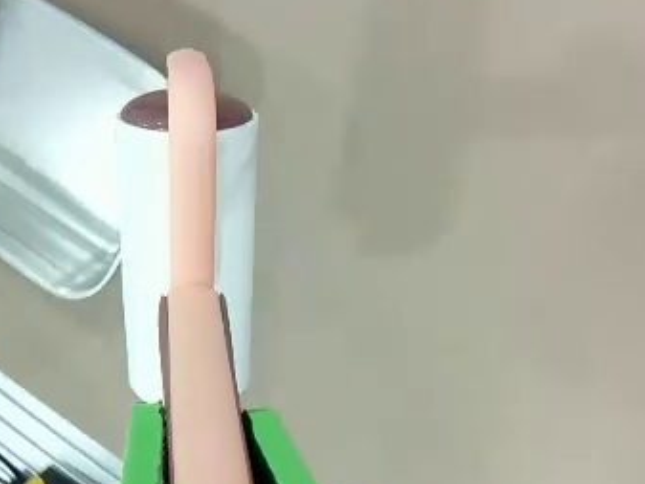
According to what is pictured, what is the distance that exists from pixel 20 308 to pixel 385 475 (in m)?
0.252

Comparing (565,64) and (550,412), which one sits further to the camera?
(550,412)

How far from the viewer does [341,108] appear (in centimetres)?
34.9

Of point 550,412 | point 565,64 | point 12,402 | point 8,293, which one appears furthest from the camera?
point 12,402

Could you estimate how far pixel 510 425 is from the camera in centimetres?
37.5

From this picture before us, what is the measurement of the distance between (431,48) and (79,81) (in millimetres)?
194

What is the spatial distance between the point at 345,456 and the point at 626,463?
0.557 ft

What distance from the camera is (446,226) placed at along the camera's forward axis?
13.98 inches

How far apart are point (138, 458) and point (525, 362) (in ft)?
0.932

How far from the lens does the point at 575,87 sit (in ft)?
1.073

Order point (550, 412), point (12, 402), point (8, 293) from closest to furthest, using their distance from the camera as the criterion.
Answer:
point (550, 412) < point (8, 293) < point (12, 402)

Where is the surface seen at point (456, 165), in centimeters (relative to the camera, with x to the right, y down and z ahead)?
(6.8, -3.9, 34.7)

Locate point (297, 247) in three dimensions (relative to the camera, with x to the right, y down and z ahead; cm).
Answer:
(-1.3, 0.3, 37.1)

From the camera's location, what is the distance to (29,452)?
62.7 centimetres

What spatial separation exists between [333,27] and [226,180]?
0.177 meters

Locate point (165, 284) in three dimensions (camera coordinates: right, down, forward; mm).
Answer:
(-44, 12, 190)

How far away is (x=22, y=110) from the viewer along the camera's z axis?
377 mm

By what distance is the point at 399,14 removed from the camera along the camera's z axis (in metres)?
0.333

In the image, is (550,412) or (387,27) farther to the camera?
(550,412)

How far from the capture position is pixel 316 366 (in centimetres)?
38.7

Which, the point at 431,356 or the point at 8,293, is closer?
the point at 431,356

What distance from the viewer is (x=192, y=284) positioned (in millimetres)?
172

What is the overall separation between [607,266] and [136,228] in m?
0.256
